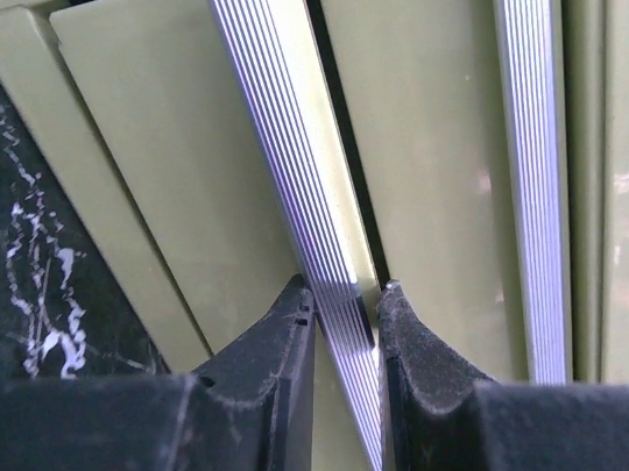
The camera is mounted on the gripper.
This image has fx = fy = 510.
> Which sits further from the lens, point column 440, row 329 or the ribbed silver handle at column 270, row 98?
point column 440, row 329
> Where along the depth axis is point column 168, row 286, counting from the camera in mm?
about 161 millimetres
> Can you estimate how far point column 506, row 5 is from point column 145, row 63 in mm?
about 88 millimetres
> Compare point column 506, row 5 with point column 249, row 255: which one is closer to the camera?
point column 506, row 5
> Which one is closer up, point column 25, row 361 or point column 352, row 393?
point column 25, row 361
